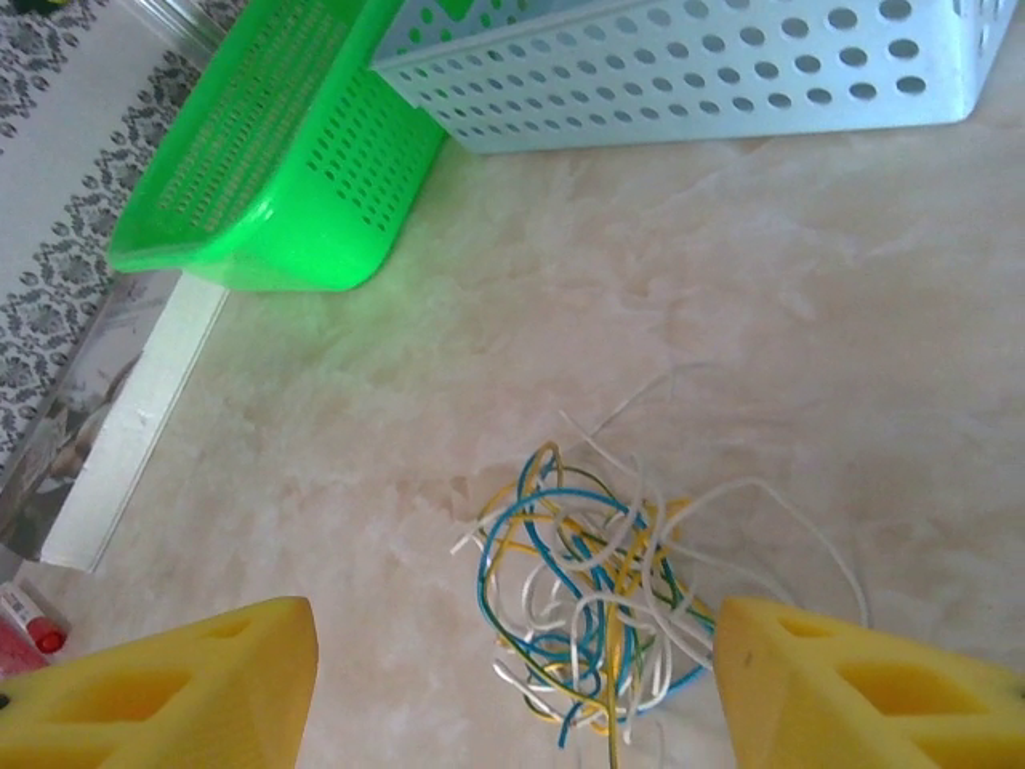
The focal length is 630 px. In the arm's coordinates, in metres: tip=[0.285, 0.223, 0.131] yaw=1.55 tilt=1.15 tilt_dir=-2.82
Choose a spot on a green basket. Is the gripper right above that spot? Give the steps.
Green basket: pixel (279, 185)
Where the gripper would land: (771, 710)
Error right in the image ≈ -0.157 m
Error up in the image ≈ 0.237 m
Image right, in the arm's axes = (cos(yaw), sin(yaw)) = (cos(1.55), sin(1.55)) = (0.021, 1.000)
Image up, in the arm's axes = (-sin(yaw), cos(yaw)) = (-1.000, 0.021)
Move = error right × image right + error up × image up = -0.157 × (0.021, 1.000) + 0.237 × (-1.000, 0.021) = (-0.240, -0.152) m
Target = tip + move = (0.285, 0.223) + (-0.240, -0.152) = (0.045, 0.071) m
Distance to move = √((-0.240)² + (-0.152)²) = 0.284 m
Lined up (within 0.02 m)? 0.284 ≥ 0.02, so no
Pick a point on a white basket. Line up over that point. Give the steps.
White basket: pixel (524, 72)
Where the gripper would land: (771, 710)
Error right in the image ≈ -0.032 m
Error up in the image ≈ 0.258 m
Image right, in the arm's axes = (cos(yaw), sin(yaw)) = (cos(1.55), sin(1.55)) = (0.021, 1.000)
Image up, in the arm's axes = (-sin(yaw), cos(yaw)) = (-1.000, 0.021)
Move = error right × image right + error up × image up = -0.032 × (0.021, 1.000) + 0.258 × (-1.000, 0.021) = (-0.259, -0.027) m
Target = tip + move = (0.285, 0.223) + (-0.259, -0.027) = (0.026, 0.196) m
Distance to move = √((-0.259)² + (-0.027)²) = 0.260 m
Lined up before the move (within 0.02 m)? 0.260 ≥ 0.02, so no
